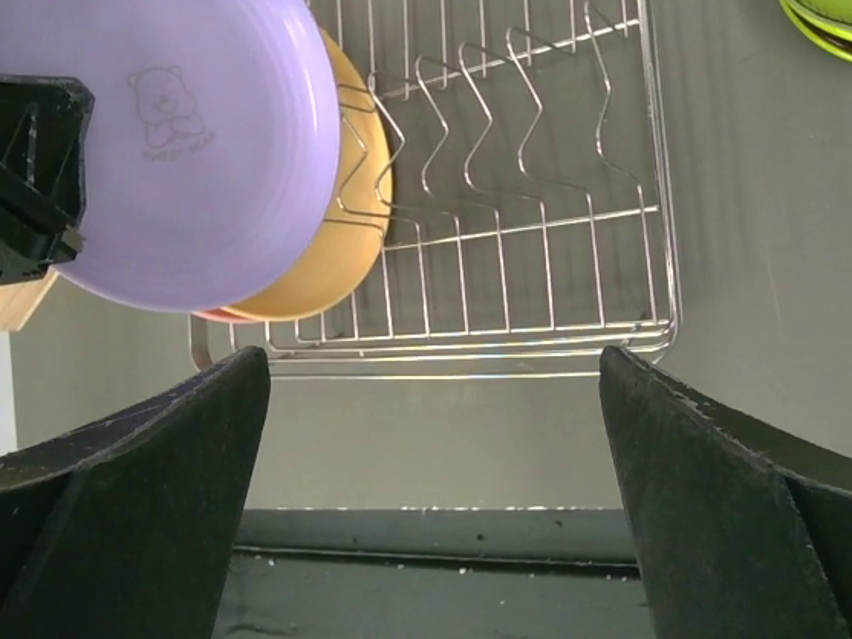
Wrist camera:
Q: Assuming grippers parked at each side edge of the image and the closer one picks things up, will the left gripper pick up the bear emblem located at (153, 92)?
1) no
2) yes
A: 2) yes
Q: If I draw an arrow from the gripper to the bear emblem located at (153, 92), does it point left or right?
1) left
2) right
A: 1) left
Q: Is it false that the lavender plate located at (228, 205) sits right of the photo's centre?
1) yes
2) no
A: 1) yes
